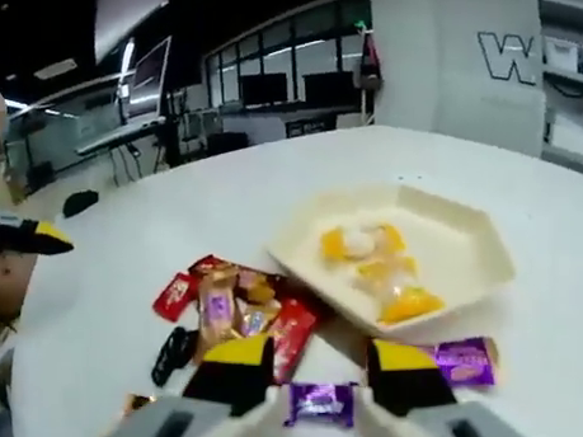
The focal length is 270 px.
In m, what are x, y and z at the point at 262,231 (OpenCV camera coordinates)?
(-0.034, 0.015, 0.306)

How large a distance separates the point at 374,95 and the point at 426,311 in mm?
2672

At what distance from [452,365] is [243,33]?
5277 millimetres

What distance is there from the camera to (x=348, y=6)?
8.503 feet

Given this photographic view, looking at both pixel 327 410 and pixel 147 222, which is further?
pixel 147 222

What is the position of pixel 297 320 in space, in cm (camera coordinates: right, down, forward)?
(0.3, 6.6, 16.3)

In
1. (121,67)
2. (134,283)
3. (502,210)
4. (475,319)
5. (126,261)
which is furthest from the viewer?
(121,67)

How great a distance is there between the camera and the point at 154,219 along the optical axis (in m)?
0.36

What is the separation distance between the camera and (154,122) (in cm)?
61.3

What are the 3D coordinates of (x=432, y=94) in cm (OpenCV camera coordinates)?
(123.4, -111.9, 195.0)

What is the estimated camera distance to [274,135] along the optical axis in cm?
221.2

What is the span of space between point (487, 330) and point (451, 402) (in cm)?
13.5

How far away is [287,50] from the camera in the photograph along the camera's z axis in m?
3.63

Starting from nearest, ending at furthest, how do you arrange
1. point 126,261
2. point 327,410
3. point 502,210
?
point 327,410 → point 126,261 → point 502,210

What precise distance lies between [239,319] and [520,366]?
194mm

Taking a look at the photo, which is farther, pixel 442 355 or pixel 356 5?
pixel 356 5

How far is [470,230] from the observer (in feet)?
0.76

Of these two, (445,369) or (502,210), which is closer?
(445,369)

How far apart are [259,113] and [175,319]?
237.9cm

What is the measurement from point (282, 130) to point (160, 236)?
1961mm

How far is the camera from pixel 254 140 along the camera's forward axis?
8.058ft

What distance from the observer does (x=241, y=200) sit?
15.62 inches

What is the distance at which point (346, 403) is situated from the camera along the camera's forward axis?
105 millimetres
